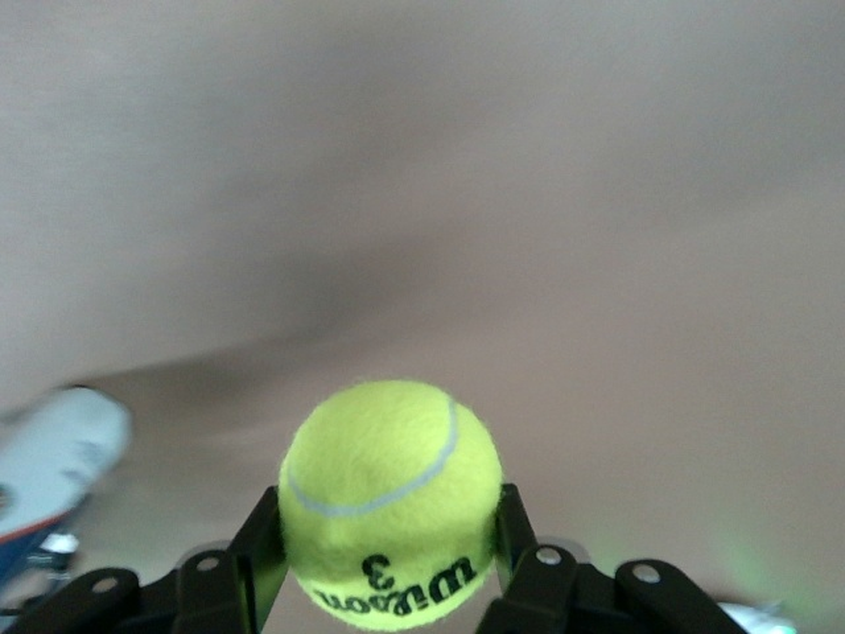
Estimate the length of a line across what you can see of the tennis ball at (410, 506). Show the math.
Actual span ≈ 5.6 cm
Edges: (279, 497), (495, 512)
Span in the image = sqrt((495 - 279)^2 + (512 - 497)^2) = 217 px
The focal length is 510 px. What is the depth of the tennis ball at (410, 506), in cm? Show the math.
Depth = focal length * actual span / span in the image = 510 * 5.6 / 217 = 13.2 cm
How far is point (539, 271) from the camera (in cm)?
33.2
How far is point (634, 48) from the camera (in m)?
0.26
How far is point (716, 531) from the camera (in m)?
0.49
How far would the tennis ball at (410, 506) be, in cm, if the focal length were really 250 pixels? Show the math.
Depth = focal length * actual span / span in the image = 250 * 5.6 / 217 = 6.5 cm
